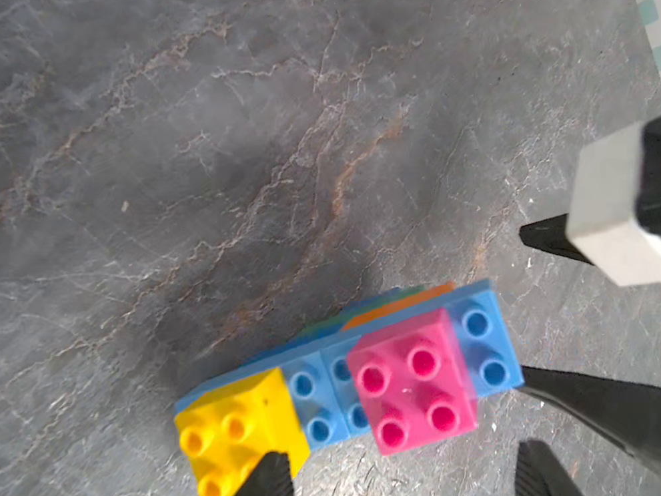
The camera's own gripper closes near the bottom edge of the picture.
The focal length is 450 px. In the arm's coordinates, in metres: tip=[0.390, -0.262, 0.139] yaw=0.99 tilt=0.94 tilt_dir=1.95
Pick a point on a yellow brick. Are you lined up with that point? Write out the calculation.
Yellow brick: pixel (231, 434)
Where the gripper would land, going straight down: (398, 479)
Error right in the picture: about -0.013 m
Error up in the picture: about 0.001 m
Picture right, in the arm's axes = (cos(yaw), sin(yaw)) = (cos(0.99), sin(0.99)) = (0.549, 0.836)
Picture up, in the arm's axes = (-sin(yaw), cos(yaw)) = (-0.836, 0.549)
Move = error right * picture right + error up * picture up = -0.013 * (0.549, 0.836) + 0.001 * (-0.836, 0.549) = (-0.008, -0.010) m
New position = tip + move = (0.390, -0.262) + (-0.008, -0.010) = (0.382, -0.272) m
Distance to move = sqrt((-0.008)^2 + (-0.010)^2) = 0.013 m
Lined up (within 0.02 m)? 0.013 < 0.02, so yes
